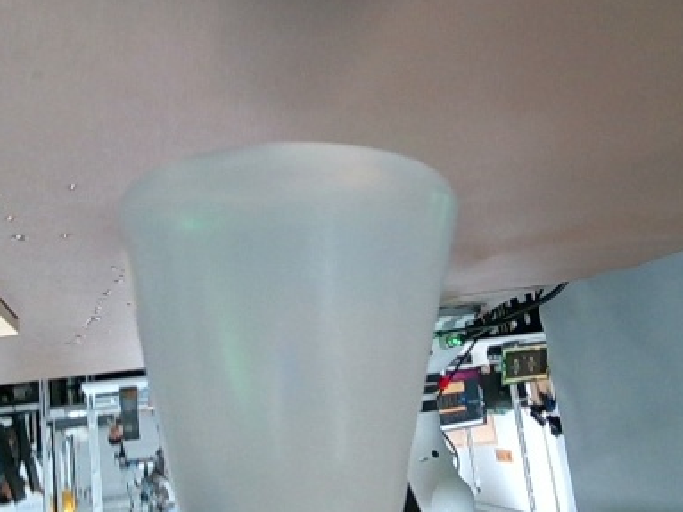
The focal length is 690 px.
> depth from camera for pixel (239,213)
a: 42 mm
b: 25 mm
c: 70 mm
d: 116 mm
d
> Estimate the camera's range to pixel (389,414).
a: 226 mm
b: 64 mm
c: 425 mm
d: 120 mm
d
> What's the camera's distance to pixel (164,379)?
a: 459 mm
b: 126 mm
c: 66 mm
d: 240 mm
b
